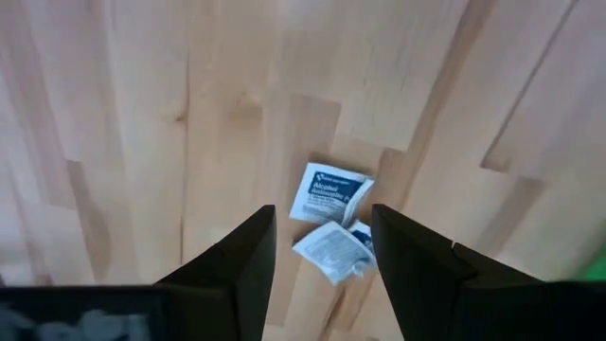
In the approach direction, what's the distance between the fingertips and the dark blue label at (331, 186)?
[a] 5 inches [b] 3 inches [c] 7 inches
[b] 3 inches
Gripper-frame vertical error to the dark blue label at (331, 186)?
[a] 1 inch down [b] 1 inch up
[a] 1 inch down
